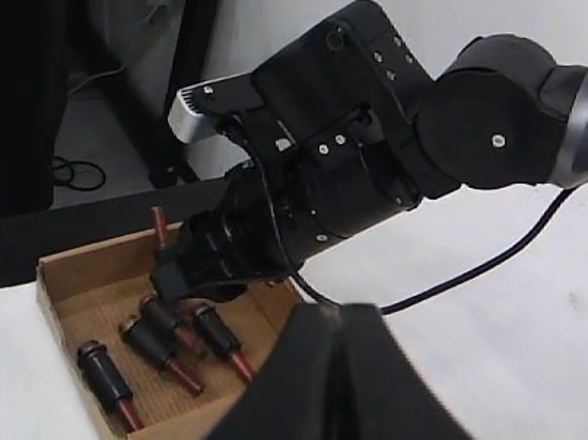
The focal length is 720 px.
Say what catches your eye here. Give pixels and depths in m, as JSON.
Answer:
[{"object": "box", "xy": [70, 276], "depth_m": 0.526}]

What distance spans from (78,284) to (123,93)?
144.0 cm

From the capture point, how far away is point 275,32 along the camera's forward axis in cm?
131.5

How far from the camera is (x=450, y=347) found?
0.591 metres

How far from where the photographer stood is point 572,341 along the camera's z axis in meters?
0.629

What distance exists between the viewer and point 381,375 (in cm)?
9.3

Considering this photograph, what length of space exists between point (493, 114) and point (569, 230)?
46.9cm

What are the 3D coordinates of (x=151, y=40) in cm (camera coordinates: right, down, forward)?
(-34.4, -43.4, 171.7)

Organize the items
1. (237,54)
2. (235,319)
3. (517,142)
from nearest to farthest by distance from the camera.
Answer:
(517,142) → (235,319) → (237,54)

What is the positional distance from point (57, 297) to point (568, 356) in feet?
1.351

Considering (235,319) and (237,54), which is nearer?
(235,319)

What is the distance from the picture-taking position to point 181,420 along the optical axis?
44.3cm

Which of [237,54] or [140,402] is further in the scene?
[237,54]

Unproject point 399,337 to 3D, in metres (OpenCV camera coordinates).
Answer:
(0.084, 0.094, 0.586)

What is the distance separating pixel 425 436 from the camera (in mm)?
80

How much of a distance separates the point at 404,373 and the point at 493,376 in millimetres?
516

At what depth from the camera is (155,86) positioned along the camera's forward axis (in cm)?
175.9

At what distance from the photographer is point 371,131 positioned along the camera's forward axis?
1.191 feet
